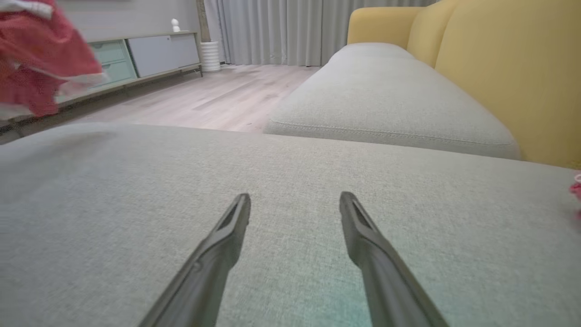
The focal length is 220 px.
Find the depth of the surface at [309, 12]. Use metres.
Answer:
Looks like 3.029 metres.
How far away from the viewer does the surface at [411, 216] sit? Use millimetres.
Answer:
I'd estimate 182 millimetres.
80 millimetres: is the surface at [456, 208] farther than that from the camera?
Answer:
yes
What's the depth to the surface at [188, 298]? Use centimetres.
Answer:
The surface at [188, 298] sits about 6.0 centimetres away.
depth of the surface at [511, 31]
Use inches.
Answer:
I'd estimate 21.6 inches.
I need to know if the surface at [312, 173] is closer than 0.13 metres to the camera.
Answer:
no
